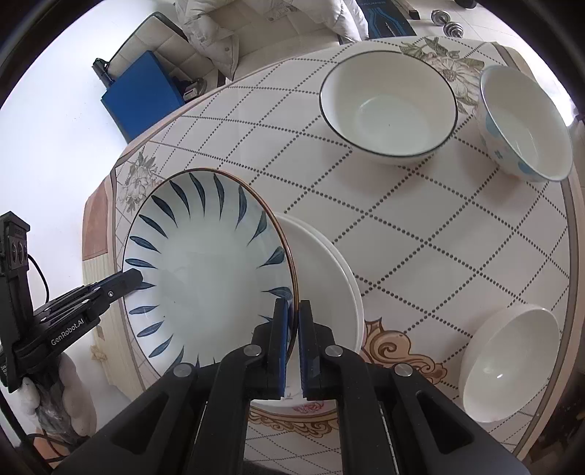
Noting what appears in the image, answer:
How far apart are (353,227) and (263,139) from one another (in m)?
0.148

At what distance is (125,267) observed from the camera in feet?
0.567

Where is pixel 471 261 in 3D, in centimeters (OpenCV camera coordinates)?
(16.9, 1.2, 16.0)

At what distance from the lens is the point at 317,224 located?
0.727 feet

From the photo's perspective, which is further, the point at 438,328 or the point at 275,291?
the point at 438,328

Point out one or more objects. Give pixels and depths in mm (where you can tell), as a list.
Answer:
- blue-flowered bowl (527,124)
- black-rimmed white bowl (389,113): 187 mm
- small white bowl (508,361)

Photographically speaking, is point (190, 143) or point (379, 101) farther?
point (190, 143)

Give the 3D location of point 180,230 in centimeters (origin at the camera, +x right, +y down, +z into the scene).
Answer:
(-9.0, -1.5, 16.9)

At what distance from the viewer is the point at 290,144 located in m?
0.232

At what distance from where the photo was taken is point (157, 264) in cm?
18.1

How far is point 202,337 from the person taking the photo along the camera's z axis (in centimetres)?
17.4

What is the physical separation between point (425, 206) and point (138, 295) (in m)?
0.282

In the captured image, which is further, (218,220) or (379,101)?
(379,101)

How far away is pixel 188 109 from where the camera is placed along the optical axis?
1.019 feet

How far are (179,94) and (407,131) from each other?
2.850ft

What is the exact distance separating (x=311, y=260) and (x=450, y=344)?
166mm

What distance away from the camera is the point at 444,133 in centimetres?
13.0

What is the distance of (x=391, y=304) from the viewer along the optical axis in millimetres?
193
